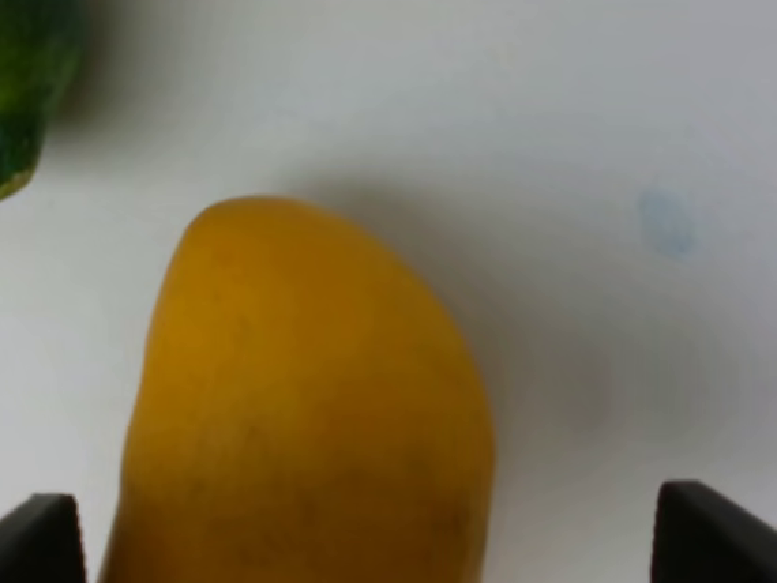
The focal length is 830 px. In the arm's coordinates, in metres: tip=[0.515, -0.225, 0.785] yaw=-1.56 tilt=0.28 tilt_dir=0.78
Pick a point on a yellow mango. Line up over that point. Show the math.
Yellow mango: at (306, 484)
Going straight down, the gripper lands at: (361, 526)
Gap right in the picture ≈ -0.007 m
Gap up in the picture ≈ 0.009 m
Picture right, in the arm's axes = (cos(yaw), sin(yaw)) = (cos(-1.56), sin(-1.56)) = (0.011, -1.000)
Picture up, in the arm's axes = (-sin(yaw), cos(yaw)) = (1.000, 0.011)
Move = gap right · picture right + gap up · picture up = -0.007 · (0.011, -1.000) + 0.009 · (1.000, 0.011) = (0.009, 0.007) m
New position = tip + move = (0.515, -0.225) + (0.009, 0.007) = (0.524, -0.218) m
Distance to move = √(0.009² + 0.007²) = 0.011 m
Lined up before moving (within 0.02 m)? 0.011 < 0.02, so yes
